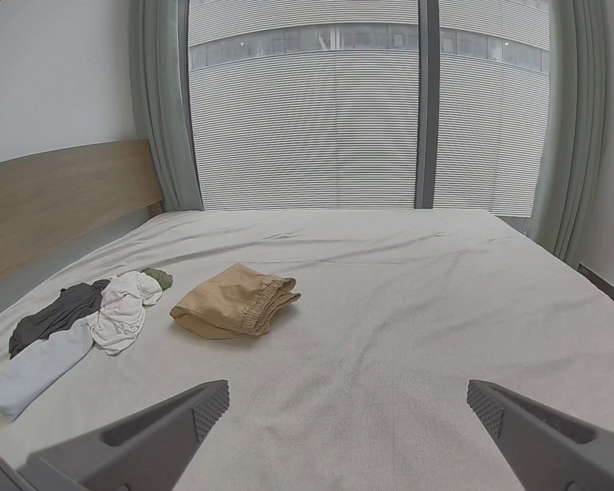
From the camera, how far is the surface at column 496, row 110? approx. 1062 mm
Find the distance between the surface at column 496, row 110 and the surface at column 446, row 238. approx. 870 mm
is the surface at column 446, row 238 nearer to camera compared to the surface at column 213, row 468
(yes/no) no
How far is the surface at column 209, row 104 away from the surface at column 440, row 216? approx. 1460 mm
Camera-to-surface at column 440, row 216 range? approx. 1156 mm
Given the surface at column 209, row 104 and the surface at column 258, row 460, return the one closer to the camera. the surface at column 258, row 460
